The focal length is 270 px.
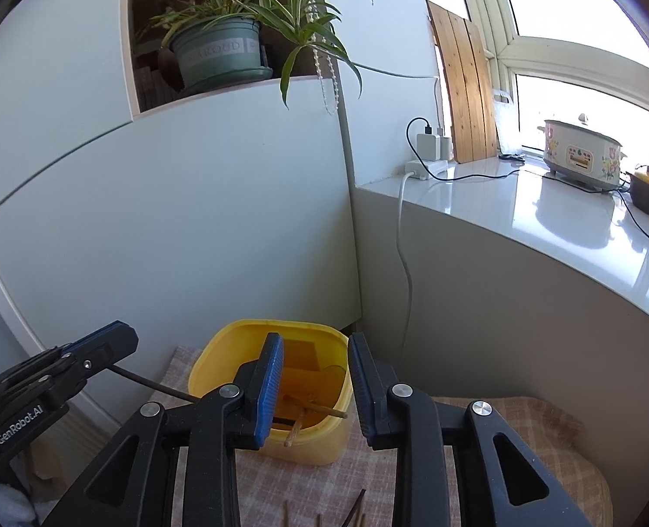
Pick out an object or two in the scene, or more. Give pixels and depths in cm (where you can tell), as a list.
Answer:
- checked cloth [304,478]: 22.4 cm
- dark chopstick [156,385]
- yellow tub [314,447]

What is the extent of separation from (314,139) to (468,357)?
42.0cm

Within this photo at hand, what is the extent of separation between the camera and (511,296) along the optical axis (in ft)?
0.87

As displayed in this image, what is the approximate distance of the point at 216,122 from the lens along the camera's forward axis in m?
0.31

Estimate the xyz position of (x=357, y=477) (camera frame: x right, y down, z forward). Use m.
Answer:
(0.038, 0.230, 0.219)

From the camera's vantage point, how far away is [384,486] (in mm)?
205

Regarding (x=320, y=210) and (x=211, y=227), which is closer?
(x=211, y=227)

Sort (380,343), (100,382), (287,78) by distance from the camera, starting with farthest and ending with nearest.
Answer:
(380,343), (100,382), (287,78)

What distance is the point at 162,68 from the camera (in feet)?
1.14

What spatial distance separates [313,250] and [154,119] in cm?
34.3

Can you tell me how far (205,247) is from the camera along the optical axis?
14.54 inches

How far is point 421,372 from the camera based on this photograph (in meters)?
0.47

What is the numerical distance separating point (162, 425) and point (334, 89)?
465 millimetres

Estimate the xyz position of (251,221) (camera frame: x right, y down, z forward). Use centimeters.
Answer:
(-11.1, -6.4, 39.5)

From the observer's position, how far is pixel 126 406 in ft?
1.20

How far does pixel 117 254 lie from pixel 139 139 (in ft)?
0.53

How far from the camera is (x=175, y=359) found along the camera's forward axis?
1.241 ft

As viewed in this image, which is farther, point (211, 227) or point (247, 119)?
point (211, 227)
